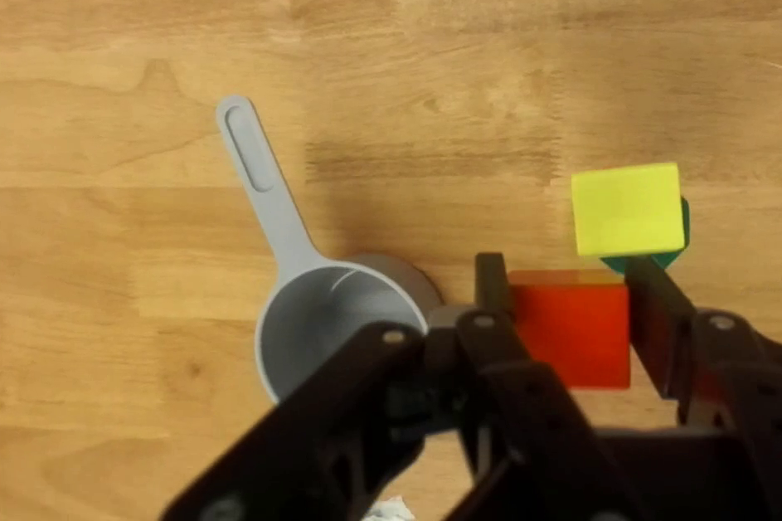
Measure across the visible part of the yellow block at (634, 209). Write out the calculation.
Actual size ≈ 3.4 cm
Edges: (574, 216), (681, 205)
Apparent size = √((681 − 574)² + (216 − 205)²) = 108 px
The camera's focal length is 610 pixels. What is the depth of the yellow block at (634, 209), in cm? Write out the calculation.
Distance from the camera = focal length × actual size ÷ apparent size = 610 × 3.4 ÷ 108 = 19.2 cm
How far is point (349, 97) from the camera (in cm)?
32.1
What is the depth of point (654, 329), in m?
0.143
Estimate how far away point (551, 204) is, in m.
0.309
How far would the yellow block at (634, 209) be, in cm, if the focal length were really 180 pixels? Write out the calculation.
Distance from the camera = focal length × actual size ÷ apparent size = 180 × 3.4 ÷ 108 = 5.7 cm
